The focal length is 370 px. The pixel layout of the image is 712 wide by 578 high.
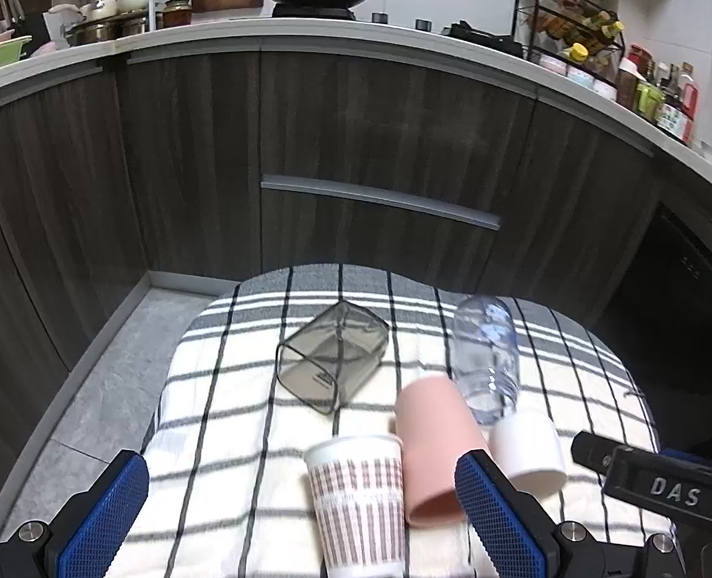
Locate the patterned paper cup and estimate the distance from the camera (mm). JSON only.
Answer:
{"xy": [357, 504], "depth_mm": 198}

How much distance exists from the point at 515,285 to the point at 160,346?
1.01 metres

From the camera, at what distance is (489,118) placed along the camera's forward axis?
2.383 feet

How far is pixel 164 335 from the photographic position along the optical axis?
3.213 ft

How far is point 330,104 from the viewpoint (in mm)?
747

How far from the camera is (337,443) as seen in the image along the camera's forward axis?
0.731 ft

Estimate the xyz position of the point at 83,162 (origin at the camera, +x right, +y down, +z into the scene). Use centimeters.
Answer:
(-60.6, -32.7, 66.1)

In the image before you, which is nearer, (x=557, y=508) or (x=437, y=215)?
(x=557, y=508)

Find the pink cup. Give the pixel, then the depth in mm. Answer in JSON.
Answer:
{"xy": [430, 451], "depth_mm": 235}

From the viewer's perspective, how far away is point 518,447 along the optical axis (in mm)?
251

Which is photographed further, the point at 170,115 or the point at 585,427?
the point at 170,115

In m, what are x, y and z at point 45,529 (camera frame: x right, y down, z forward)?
(-0.067, 0.050, 0.047)

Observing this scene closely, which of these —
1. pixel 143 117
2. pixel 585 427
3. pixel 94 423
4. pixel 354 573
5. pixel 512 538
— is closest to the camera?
pixel 512 538

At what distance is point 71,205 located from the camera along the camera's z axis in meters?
0.65

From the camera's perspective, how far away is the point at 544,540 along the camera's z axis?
61 mm

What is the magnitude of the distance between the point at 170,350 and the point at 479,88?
1.02 metres

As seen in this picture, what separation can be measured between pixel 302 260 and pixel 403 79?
21.32 inches

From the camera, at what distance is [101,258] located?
0.80 metres

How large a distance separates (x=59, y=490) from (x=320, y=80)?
1.09 metres
